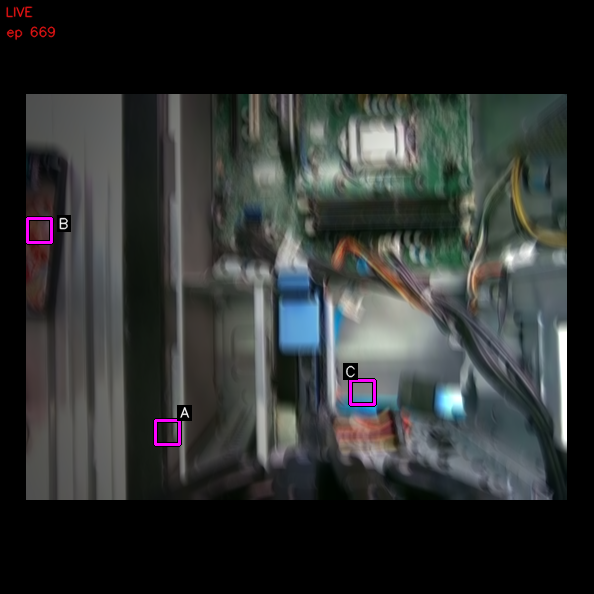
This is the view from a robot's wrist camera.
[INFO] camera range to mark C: 33.1 cm
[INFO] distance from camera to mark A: 16.3 cm
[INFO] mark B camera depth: 32.8 cm
